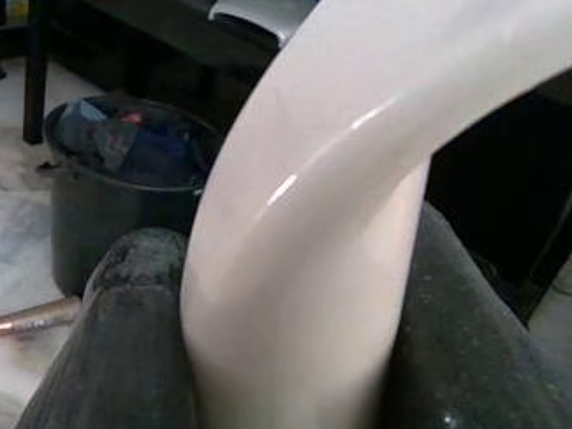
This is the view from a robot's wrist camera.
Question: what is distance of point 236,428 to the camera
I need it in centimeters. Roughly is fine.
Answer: 7 cm

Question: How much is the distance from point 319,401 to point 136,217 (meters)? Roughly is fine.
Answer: 0.91 m

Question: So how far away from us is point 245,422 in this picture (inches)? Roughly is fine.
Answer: 3 in

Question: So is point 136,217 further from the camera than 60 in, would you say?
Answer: no

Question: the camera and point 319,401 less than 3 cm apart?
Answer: no

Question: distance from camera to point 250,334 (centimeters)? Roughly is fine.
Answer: 6 cm

